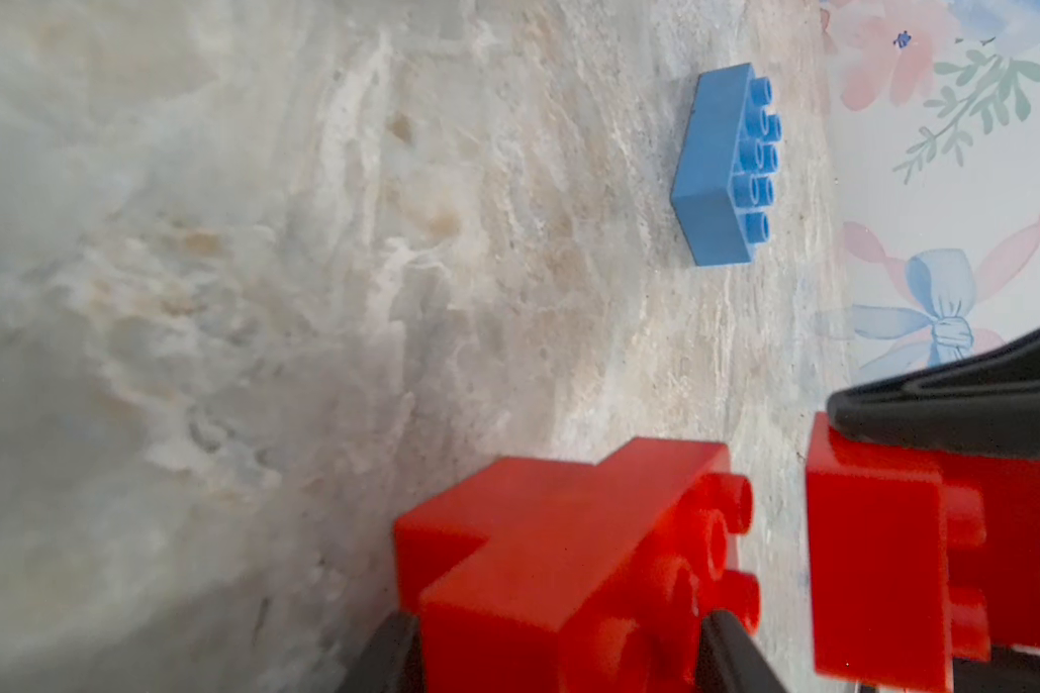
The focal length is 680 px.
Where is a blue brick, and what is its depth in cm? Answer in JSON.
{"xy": [726, 192], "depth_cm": 20.8}
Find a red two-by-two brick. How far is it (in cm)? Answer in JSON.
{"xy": [564, 566], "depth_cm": 8.2}
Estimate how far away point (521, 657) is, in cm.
7.1
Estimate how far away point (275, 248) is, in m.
0.09
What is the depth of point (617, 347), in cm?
17.4
